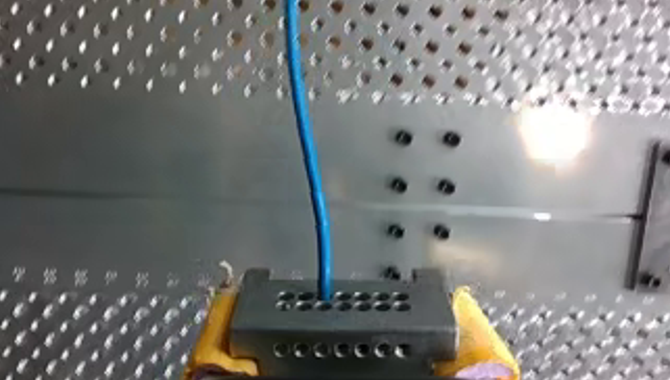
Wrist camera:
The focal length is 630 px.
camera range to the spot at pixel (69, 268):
0.412 m.
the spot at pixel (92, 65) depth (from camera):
0.389 m.
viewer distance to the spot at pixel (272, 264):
0.414 m.
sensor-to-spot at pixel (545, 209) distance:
0.410 m.
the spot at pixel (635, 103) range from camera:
0.399 m.
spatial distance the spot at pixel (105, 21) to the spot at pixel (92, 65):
0.027 m.
